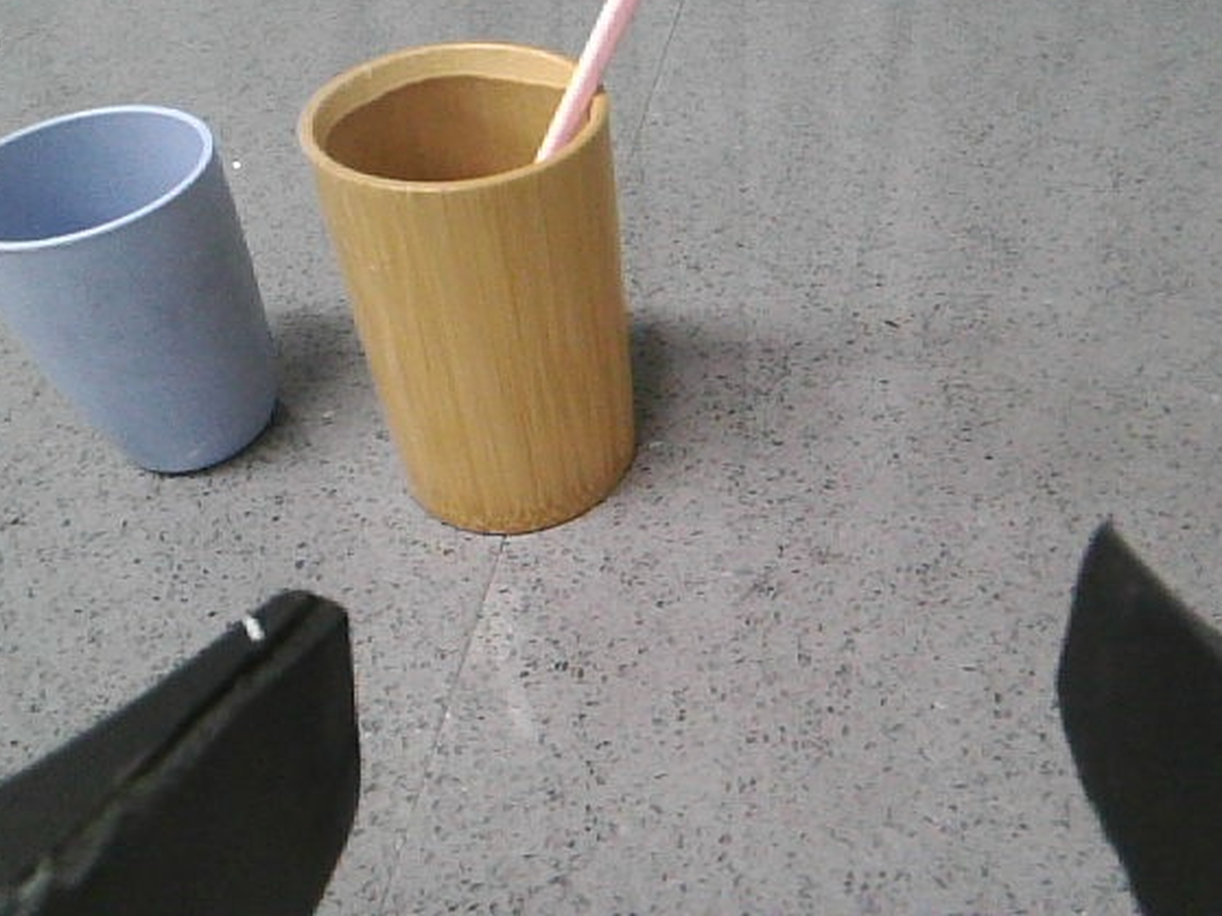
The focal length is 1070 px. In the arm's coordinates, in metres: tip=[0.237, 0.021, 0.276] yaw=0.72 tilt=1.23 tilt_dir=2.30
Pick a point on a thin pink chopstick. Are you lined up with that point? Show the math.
Thin pink chopstick: at (624, 9)
Where the gripper would land, going straight down: below the image
Gap right in the image ~ -0.019 m
Gap up in the image ~ 0.211 m
Image right, in the arm's axes = (cos(yaw), sin(yaw)) = (cos(0.72), sin(0.72)) = (0.752, 0.659)
Image up, in the arm's axes = (-sin(yaw), cos(yaw)) = (-0.659, 0.752)
Move = gap right * image right + gap up * image up = -0.019 * (0.752, 0.659) + 0.211 * (-0.659, 0.752) = (-0.153, 0.146) m
New position = tip + move = (0.237, 0.021) + (-0.153, 0.146) = (0.084, 0.167) m
Length of the move = sqrt((-0.153)**2 + 0.146**2) = 0.211 m
Lined up (within 0.02 m)? 0.211 >= 0.02, so no
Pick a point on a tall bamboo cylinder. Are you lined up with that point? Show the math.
Tall bamboo cylinder: at (486, 294)
Where the gripper would land, going straight down: below the image
Gap right in the image ~ -0.057 m
Gap up in the image ~ 0.161 m
Image right, in the arm's axes = (cos(yaw), sin(yaw)) = (cos(0.72), sin(0.72)) = (0.752, 0.659)
Image up, in the arm's axes = (-sin(yaw), cos(yaw)) = (-0.659, 0.752)
Move = gap right * image right + gap up * image up = -0.057 * (0.752, 0.659) + 0.161 * (-0.659, 0.752) = (-0.149, 0.084) m
New position = tip + move = (0.237, 0.021) + (-0.149, 0.084) = (0.088, 0.105) m
Length of the move = sqrt((-0.149)**2 + 0.084**2) = 0.171 m
Lined up (within 0.02 m)? 0.171 >= 0.02, so no
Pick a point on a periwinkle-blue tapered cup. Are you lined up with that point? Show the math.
Periwinkle-blue tapered cup: at (125, 285)
Where the gripper would land, going straight down: below the image
Gap right in the image ~ -0.166 m
Gap up in the image ~ 0.184 m
Image right, in the arm's axes = (cos(yaw), sin(yaw)) = (cos(0.72), sin(0.72)) = (0.752, 0.659)
Image up, in the arm's axes = (-sin(yaw), cos(yaw)) = (-0.659, 0.752)
Move = gap right * image right + gap up * image up = -0.166 * (0.752, 0.659) + 0.184 * (-0.659, 0.752) = (-0.246, 0.029) m
New position = tip + move = (0.237, 0.021) + (-0.246, 0.029) = (-0.009, 0.050) m
Length of the move = sqrt((-0.246)**2 + 0.029**2) = 0.248 m
Lined up (within 0.02 m)? 0.248 >= 0.02, so no
